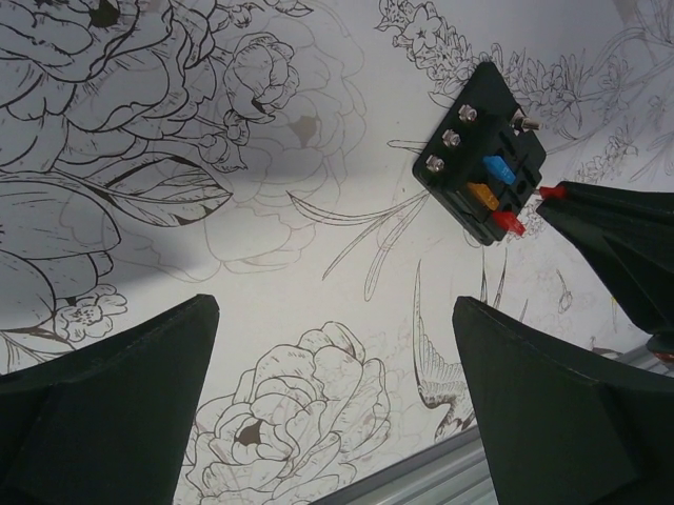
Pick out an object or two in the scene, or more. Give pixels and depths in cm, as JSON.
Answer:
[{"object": "fuse box", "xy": [479, 154], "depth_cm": 20.5}]

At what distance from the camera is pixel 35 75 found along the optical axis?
0.398 ft

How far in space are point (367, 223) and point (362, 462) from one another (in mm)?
168

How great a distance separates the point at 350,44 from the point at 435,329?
0.18m

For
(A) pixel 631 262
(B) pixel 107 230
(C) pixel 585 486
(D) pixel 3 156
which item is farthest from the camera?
(A) pixel 631 262

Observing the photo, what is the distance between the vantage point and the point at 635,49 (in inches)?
11.04

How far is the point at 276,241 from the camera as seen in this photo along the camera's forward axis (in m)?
0.18

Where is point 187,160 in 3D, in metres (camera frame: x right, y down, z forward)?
(-0.055, -0.035, 0.152)

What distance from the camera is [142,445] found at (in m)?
0.10

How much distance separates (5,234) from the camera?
0.427ft

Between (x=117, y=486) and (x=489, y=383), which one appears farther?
(x=489, y=383)

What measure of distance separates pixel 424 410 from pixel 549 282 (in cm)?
14.1

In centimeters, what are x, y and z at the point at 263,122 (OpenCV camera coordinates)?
(-2.9, -5.2, 16.2)

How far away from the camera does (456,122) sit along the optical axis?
21.0cm

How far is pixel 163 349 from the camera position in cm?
10.6

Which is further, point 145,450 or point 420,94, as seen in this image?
point 420,94

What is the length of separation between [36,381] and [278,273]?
12.2 centimetres

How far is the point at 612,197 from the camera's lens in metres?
0.18
